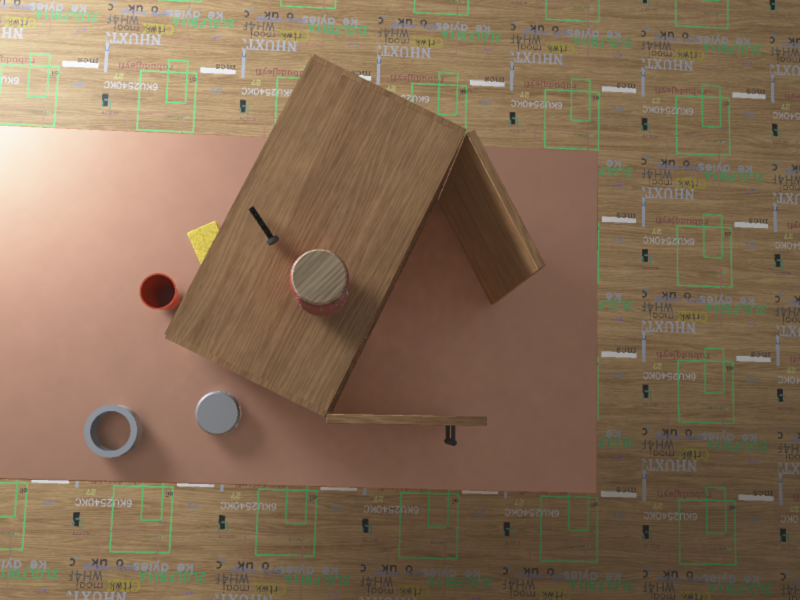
Given 0.7 m, is the jar at (320, 282) nearer the camera than that? Answer yes or no.
no
What depth would a depth sensor at the camera report for the can at (218, 413)?
roughly 1.8 m
Okay, how far behind the spot at (406, 210) does the spot at (185, 528) sit?
roughly 1.0 m
How far back from the lens is the spot at (104, 455)?
roughly 1.8 m
